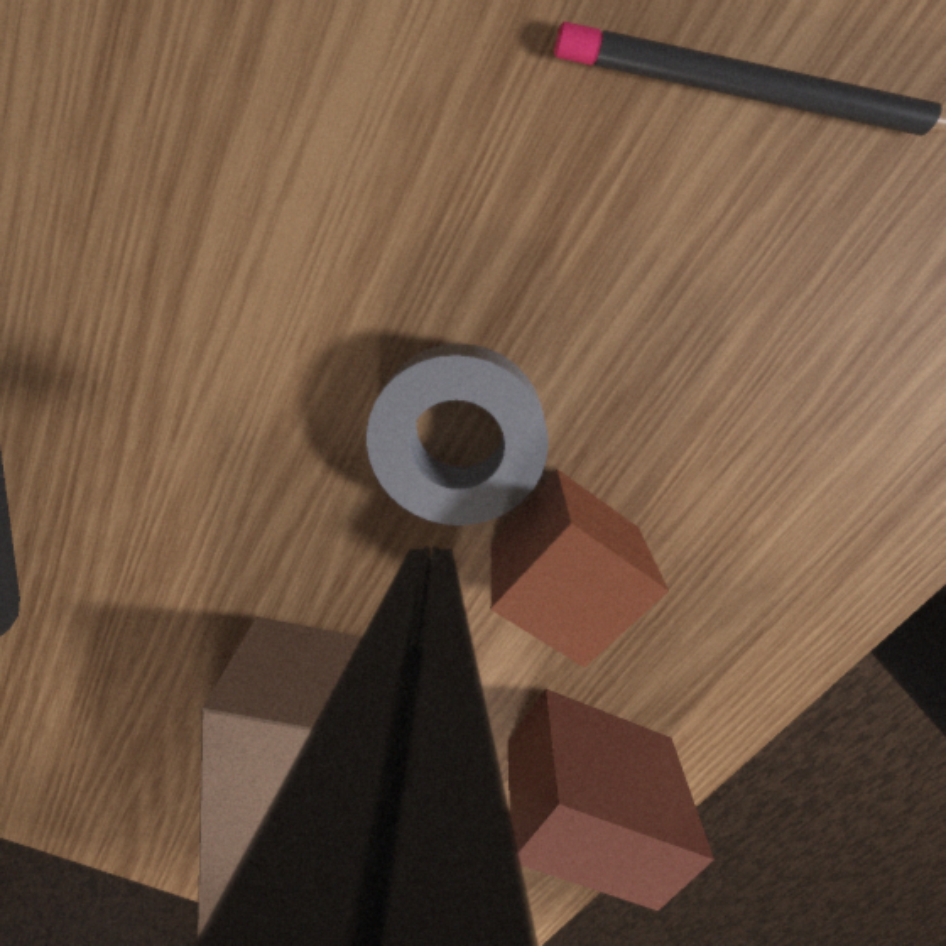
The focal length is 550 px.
Camera frame vertical offset sign from the gripper axis for the block at (602, 803) - down
up/down move to align with the pen at (749, 80) (tool frame) - up 10.8 cm
lateral correction for the pen at (749, 80) - right
the surface at (198, 657) offset above or below gripper aim (wrist camera) - down 10.7 cm
L/R offset from the gripper to the cube at (571, 571) - right 4.1 cm
lateral gap from the gripper to the block at (602, 803) - right 5.8 cm
remaining fingertip advance to the surface at (198, 657) - 9.5 cm
tool tip to the roll of tape at (441, 480) - 7.5 cm
